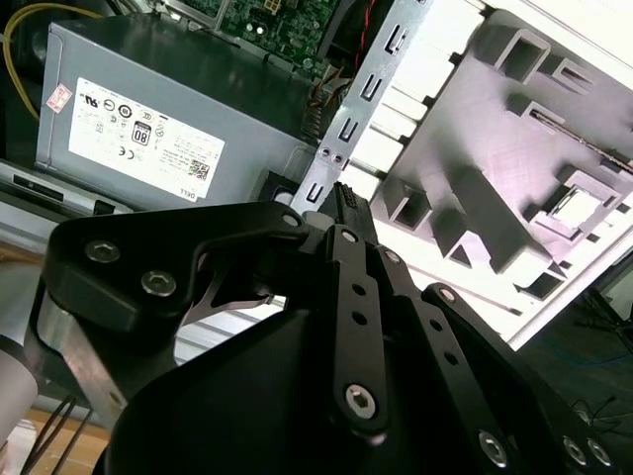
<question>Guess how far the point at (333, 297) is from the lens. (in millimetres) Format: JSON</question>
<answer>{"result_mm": 90}</answer>
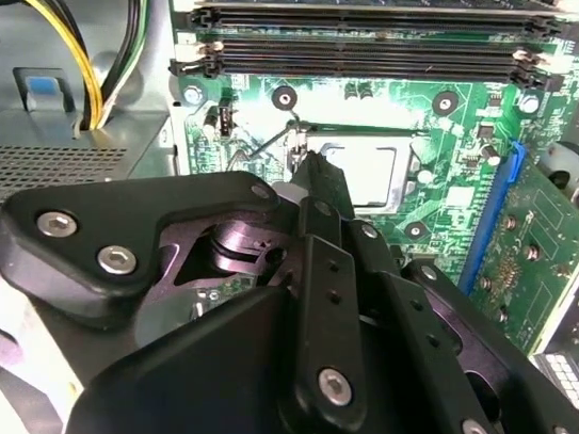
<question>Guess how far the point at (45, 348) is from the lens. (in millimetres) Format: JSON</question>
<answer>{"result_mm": 67}</answer>
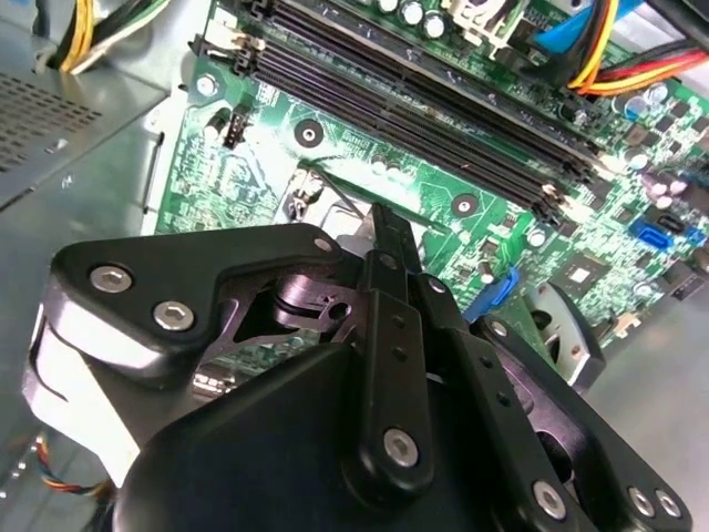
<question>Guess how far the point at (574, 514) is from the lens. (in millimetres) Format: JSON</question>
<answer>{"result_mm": 66}</answer>
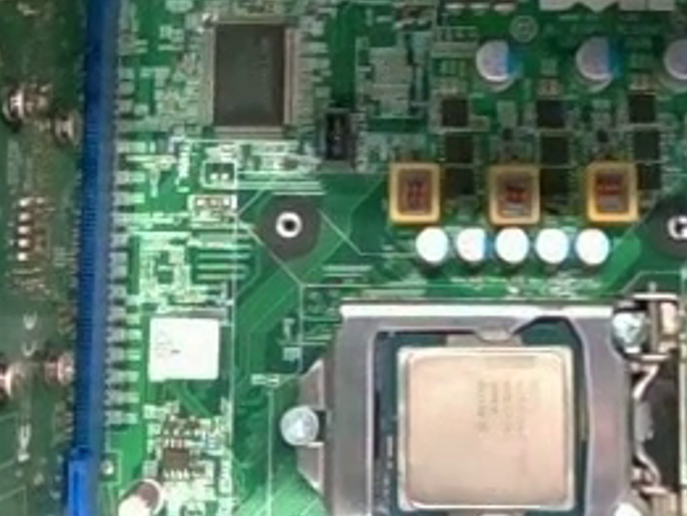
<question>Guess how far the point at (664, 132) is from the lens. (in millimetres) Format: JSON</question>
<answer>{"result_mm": 199}</answer>
